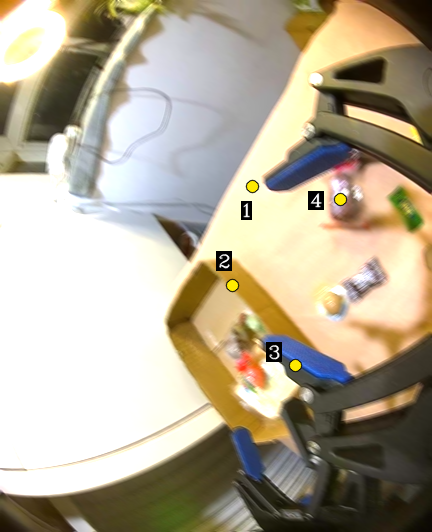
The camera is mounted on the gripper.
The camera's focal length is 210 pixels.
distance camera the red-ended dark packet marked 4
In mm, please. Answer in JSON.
{"answer_mm": 163}
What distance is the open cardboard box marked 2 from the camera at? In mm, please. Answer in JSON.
{"answer_mm": 241}
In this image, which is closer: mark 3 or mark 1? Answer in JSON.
{"answer": "mark 3"}
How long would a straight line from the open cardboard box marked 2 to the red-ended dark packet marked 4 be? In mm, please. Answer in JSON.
{"answer_mm": 155}
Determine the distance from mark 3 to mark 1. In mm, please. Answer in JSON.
{"answer_mm": 251}
